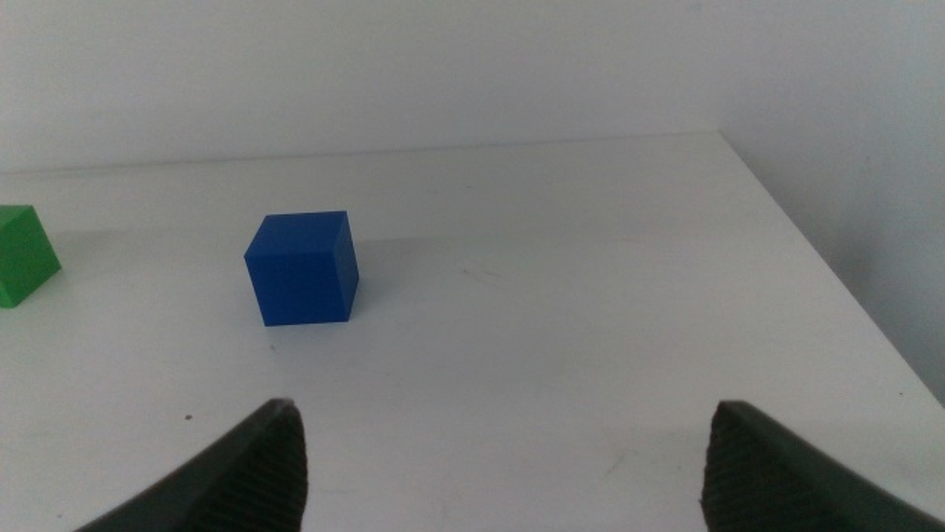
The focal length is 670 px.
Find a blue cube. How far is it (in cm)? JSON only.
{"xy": [300, 253], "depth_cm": 38.2}
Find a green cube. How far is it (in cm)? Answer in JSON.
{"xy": [27, 256], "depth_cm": 45.5}
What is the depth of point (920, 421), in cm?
31.8
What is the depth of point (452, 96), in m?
0.627
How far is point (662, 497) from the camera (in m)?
0.290
